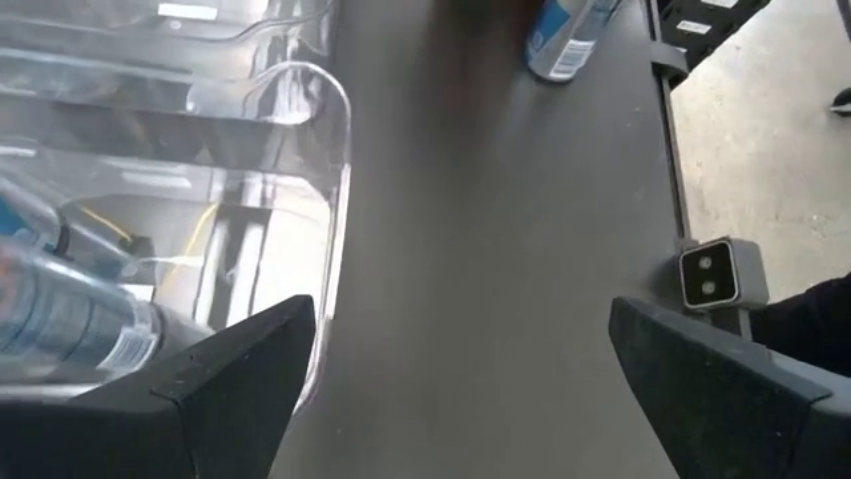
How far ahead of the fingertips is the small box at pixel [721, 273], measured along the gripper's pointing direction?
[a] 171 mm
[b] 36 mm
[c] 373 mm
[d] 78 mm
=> [a]
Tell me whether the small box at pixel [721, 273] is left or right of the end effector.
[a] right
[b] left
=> [a]
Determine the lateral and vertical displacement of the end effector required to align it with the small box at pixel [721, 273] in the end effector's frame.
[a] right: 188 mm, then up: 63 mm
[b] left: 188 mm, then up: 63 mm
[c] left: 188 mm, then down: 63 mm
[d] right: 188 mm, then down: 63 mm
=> [d]
